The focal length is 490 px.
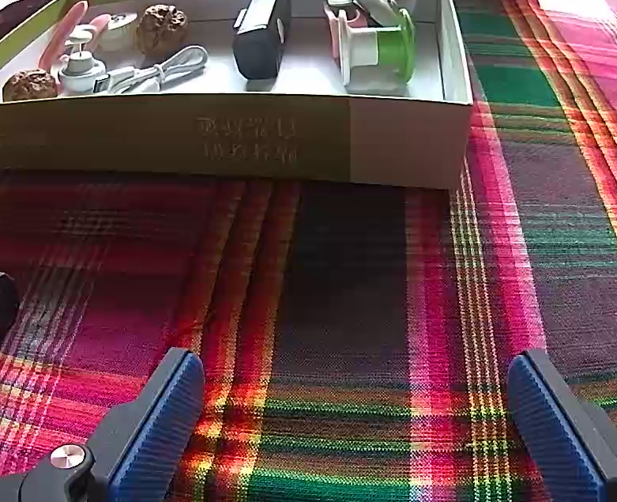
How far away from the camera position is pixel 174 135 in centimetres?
16.1

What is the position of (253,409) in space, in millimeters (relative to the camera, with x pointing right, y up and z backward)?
(-14, -40, -119)

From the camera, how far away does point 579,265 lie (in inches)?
5.48

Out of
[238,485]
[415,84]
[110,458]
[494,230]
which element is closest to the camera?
[110,458]

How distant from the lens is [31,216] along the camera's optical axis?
6.84 inches

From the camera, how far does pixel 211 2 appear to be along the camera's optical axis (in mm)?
263

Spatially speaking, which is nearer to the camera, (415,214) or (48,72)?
(415,214)

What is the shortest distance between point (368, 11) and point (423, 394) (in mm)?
181

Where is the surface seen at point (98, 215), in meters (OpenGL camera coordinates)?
(-0.079, 0.013, -0.170)

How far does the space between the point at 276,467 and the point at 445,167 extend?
0.350 feet

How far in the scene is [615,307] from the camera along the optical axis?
127mm

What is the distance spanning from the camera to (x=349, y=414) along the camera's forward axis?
116 millimetres

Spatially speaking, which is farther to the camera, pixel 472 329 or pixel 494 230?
pixel 494 230

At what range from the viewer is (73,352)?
5.22 inches

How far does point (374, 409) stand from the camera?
0.380 ft

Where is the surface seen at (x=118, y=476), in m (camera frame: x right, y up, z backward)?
(-0.032, -0.037, -0.070)

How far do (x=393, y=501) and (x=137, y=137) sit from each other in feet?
0.466

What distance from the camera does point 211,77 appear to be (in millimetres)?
225

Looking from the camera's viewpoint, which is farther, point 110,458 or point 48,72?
point 48,72

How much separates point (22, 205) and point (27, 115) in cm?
3.8

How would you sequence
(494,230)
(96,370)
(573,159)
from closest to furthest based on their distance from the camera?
(96,370) < (494,230) < (573,159)

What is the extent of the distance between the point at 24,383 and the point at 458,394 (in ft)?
0.412

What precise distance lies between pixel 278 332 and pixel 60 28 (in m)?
0.212
